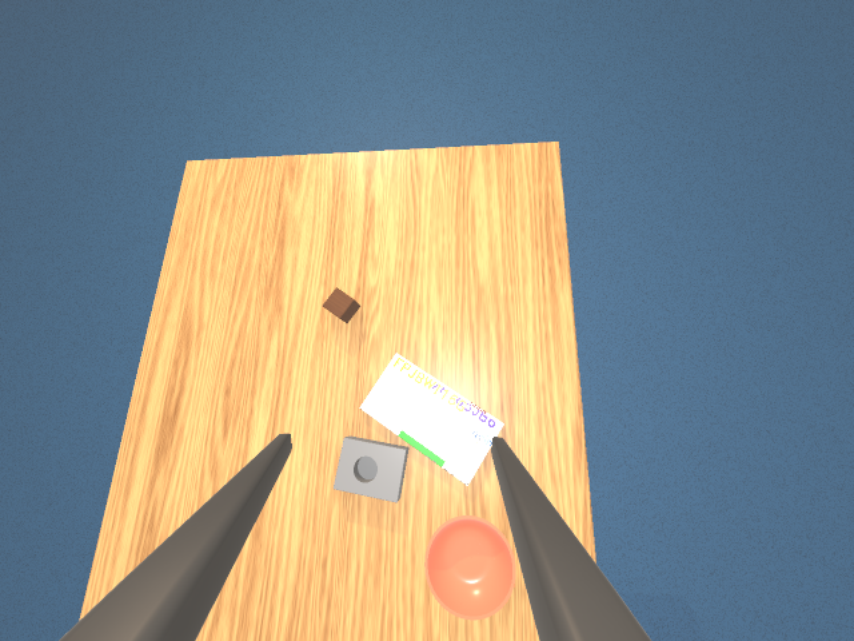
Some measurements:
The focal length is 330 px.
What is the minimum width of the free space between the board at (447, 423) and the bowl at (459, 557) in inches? 1
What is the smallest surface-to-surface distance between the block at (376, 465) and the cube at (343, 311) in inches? 5
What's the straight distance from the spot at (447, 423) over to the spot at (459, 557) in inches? 5
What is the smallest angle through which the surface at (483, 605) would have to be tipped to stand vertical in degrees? 29
